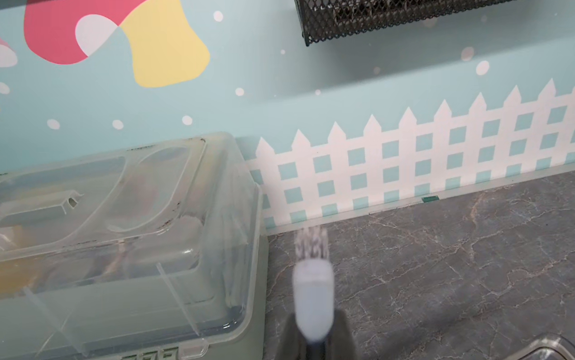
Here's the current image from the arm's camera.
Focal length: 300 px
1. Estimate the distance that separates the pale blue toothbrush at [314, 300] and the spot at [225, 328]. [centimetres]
25.2 cm
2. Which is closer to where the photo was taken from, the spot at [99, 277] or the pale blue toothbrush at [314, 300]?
the pale blue toothbrush at [314, 300]
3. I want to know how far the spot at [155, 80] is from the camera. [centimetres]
42.6 cm
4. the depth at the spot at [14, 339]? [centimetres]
29.7 cm
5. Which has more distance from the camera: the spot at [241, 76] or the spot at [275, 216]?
the spot at [275, 216]
